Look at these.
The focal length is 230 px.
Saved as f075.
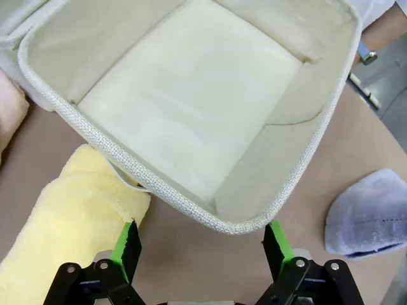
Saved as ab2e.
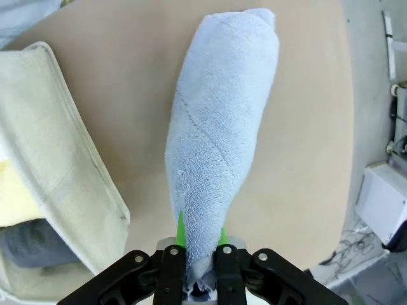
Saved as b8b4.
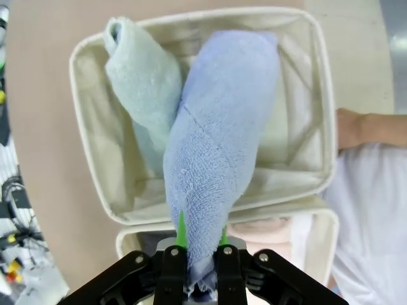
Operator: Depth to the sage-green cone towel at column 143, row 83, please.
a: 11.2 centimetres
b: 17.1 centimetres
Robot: b
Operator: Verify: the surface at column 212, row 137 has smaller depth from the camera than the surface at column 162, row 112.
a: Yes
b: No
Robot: a
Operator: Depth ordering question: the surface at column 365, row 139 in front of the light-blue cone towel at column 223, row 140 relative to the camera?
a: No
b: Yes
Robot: a
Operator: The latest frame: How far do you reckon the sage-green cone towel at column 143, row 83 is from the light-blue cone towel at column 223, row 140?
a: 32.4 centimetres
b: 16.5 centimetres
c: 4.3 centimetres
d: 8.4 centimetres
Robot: d
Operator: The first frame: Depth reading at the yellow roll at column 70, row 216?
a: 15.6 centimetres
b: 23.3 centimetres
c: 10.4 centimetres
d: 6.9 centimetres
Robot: a
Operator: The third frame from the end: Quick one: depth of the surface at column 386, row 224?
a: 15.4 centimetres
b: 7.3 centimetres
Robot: a
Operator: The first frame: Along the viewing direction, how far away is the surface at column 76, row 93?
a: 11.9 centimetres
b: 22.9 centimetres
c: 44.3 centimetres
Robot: b
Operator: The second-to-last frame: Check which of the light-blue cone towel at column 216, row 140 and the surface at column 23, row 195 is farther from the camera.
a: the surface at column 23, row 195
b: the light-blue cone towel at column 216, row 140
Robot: a
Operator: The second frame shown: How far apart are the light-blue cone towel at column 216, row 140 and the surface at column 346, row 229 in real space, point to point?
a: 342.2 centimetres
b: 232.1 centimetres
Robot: b
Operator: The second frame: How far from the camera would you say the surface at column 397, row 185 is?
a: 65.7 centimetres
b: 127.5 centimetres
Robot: b
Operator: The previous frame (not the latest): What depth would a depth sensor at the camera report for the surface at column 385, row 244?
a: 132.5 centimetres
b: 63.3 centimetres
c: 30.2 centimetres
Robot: a
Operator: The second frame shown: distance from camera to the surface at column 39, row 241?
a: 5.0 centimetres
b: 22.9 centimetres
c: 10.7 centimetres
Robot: b
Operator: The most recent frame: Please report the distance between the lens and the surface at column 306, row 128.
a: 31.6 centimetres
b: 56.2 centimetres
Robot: a
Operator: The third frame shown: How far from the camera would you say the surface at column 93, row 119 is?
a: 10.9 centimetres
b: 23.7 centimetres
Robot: b
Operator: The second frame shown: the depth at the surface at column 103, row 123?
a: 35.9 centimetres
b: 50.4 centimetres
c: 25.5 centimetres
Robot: c
